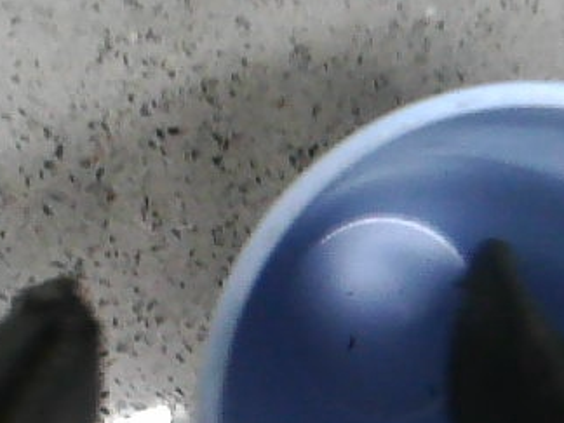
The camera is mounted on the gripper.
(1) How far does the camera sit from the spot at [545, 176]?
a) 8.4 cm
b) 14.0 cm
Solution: b) 14.0 cm
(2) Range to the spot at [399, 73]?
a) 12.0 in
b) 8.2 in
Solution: b) 8.2 in
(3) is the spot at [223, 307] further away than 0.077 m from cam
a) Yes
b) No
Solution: a) Yes
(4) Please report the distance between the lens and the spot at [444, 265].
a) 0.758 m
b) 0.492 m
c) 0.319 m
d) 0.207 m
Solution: d) 0.207 m
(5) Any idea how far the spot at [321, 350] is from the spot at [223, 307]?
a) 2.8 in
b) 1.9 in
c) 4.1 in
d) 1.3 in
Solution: c) 4.1 in
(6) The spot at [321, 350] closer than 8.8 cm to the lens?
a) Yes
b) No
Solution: b) No
